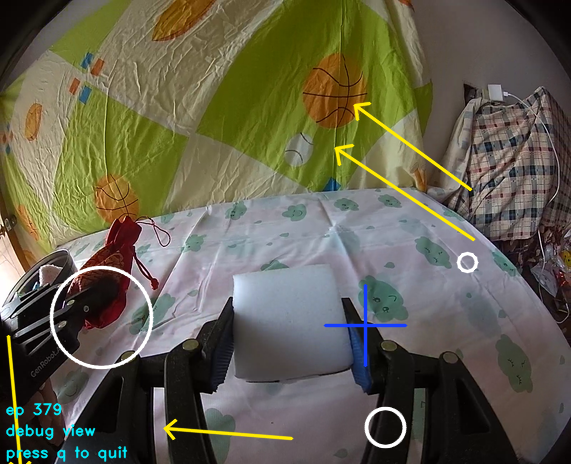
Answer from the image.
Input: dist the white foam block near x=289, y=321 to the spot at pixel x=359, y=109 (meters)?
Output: 0.430
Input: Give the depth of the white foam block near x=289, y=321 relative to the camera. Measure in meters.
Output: 0.097
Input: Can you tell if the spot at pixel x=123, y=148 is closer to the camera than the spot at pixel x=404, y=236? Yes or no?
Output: No.
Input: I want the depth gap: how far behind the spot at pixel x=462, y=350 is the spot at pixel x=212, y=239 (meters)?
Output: 0.207
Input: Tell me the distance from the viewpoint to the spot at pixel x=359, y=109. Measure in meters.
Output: 0.362
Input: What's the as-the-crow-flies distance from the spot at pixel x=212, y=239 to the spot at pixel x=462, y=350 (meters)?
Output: 0.355
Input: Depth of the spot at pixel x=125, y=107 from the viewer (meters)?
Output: 0.290
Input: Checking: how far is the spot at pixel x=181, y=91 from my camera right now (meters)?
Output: 0.305
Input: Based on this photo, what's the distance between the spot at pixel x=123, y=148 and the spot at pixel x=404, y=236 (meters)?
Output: 0.562
